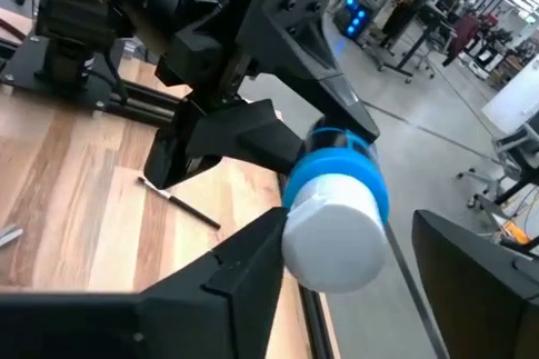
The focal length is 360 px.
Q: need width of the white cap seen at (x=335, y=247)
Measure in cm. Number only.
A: 2.6
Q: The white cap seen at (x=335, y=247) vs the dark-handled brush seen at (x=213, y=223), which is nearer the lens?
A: white cap
